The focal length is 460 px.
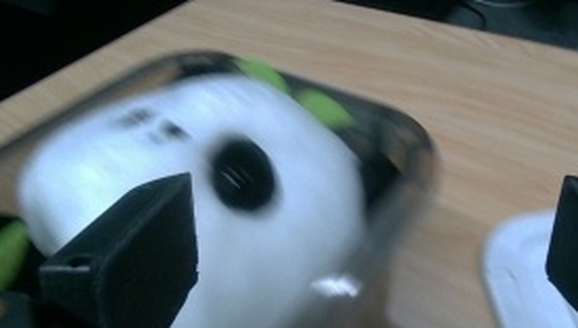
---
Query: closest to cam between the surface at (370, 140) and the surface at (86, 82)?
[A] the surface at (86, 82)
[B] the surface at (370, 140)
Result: [B]
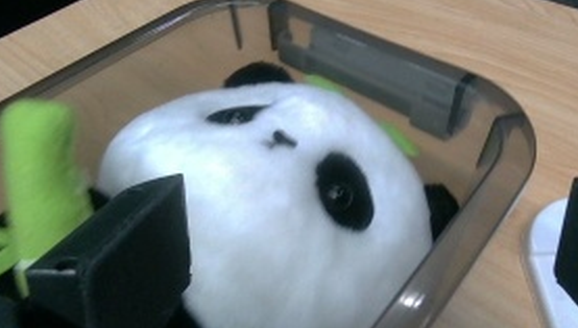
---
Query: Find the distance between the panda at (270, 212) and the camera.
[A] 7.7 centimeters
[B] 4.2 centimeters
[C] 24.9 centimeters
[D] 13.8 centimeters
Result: [D]
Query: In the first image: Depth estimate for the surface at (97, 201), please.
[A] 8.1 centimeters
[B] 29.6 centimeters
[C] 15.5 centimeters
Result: [C]
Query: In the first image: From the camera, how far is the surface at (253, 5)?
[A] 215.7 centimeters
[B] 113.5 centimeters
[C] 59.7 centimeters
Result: [C]
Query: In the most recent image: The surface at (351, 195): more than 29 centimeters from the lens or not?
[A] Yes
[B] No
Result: [B]
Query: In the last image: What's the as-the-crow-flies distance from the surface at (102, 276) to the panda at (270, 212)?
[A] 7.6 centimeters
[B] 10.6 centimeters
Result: [A]
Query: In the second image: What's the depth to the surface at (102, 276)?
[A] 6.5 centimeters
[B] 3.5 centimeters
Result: [A]
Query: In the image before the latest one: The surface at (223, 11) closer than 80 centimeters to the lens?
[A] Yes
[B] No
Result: [A]
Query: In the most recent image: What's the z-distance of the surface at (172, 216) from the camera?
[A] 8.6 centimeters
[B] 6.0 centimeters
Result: [A]
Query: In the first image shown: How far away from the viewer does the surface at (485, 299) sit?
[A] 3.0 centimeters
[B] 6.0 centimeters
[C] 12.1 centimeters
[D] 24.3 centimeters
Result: [D]
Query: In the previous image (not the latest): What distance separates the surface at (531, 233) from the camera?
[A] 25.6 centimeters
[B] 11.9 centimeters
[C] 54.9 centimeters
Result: [A]
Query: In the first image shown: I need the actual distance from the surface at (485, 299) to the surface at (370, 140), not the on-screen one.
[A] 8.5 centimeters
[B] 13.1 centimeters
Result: [B]
